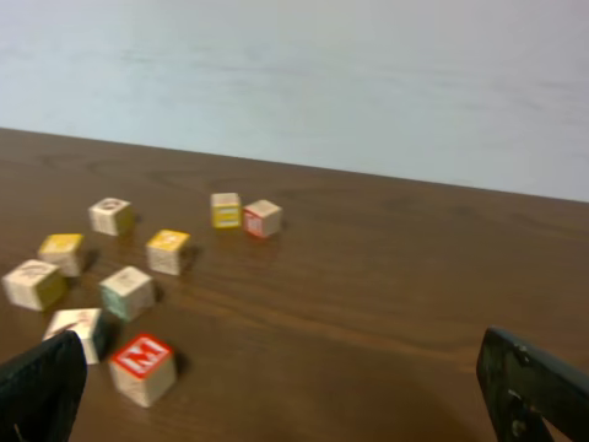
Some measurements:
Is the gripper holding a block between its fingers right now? No, it's empty.
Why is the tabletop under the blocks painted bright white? It isn't; it's dark brown.
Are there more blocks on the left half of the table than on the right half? Yes, the blocks are gathered on the left half.
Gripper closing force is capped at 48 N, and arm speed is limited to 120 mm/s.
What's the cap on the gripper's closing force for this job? 48 N
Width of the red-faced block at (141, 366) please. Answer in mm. 45 mm
